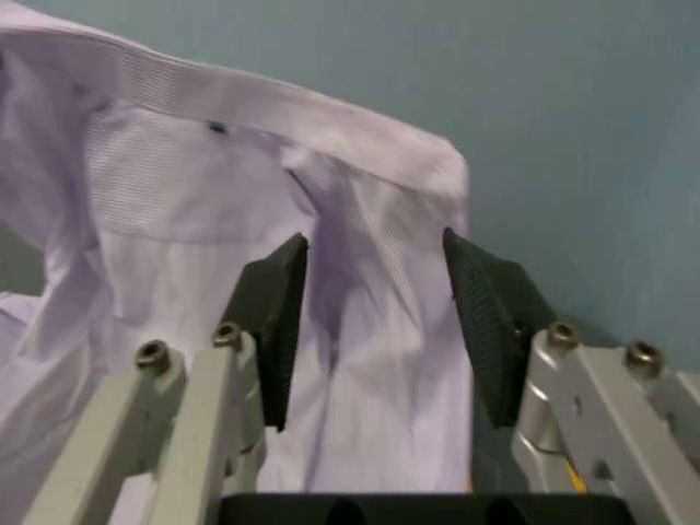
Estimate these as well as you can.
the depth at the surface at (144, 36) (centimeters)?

52.2 centimeters.

